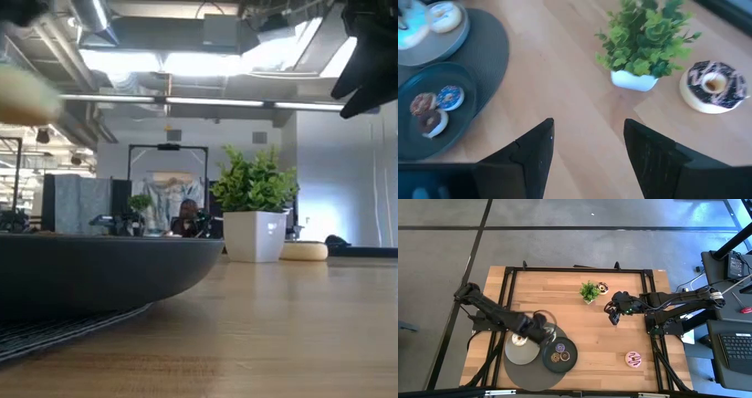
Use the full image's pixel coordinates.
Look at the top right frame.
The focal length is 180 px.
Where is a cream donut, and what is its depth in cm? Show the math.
Location: (445, 17)
Edge pixels: (433, 19), (461, 15)
Size in pixels = √((461 − 433)² + (19 − 15)²) = 28 px
True size ≈ 6.3 cm
Distance from the camera = focal length × true size / size in pixels = 180 × 6.3 / 28 = 40.5 cm
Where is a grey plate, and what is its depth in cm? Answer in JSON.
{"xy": [454, 41], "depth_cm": 40.6}
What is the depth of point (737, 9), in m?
0.31
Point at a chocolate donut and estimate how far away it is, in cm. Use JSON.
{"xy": [713, 85], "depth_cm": 26.1}
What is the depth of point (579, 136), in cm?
28.7
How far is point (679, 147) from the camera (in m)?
0.07
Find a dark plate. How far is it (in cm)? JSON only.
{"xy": [465, 118], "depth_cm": 32.4}
